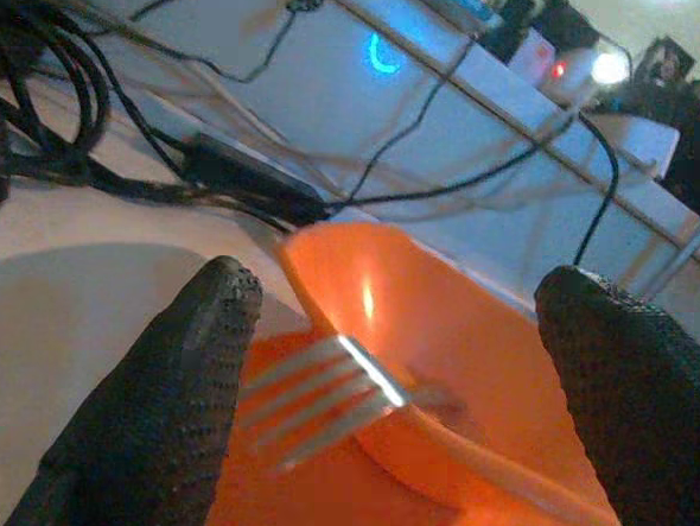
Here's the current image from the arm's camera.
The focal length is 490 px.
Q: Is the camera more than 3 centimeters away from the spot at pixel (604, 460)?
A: yes
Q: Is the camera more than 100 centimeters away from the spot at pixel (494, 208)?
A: no
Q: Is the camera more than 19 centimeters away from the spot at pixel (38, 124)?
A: yes
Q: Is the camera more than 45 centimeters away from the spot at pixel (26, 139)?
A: no
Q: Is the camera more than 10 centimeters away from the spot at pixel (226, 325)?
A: no
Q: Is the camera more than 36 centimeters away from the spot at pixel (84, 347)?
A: no
